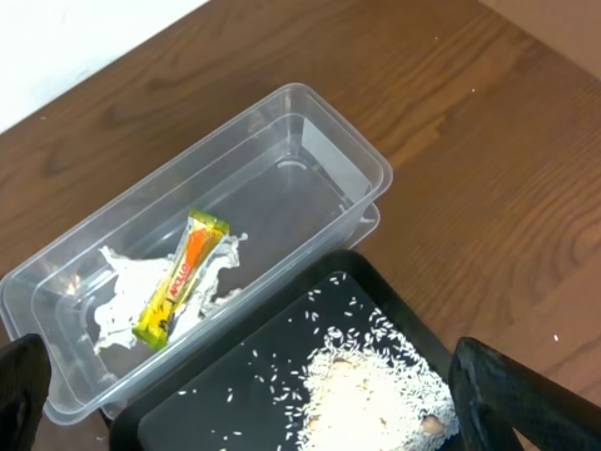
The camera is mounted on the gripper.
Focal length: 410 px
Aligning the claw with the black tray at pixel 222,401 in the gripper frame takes 22 millimeters to the left and 228 millimeters down.
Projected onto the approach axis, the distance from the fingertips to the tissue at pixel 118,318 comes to 250 millimeters.
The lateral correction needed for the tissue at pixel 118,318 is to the left.
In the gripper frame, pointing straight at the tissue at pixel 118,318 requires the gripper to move down.
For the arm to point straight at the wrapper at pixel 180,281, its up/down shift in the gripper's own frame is 139 millimeters down.
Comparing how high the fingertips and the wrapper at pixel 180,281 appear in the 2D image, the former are lower.
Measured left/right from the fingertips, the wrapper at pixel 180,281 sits 62 millimeters to the left.
